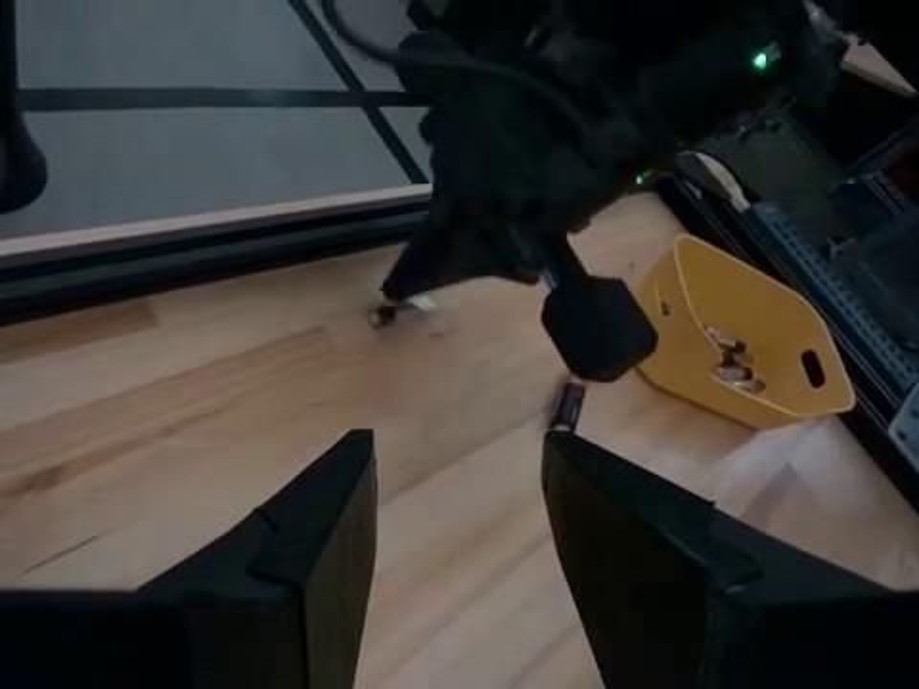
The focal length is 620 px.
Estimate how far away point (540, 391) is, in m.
0.367
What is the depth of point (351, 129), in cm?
184.0
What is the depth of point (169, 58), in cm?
163.2
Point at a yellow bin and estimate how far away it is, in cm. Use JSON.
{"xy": [745, 360], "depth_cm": 47.7}
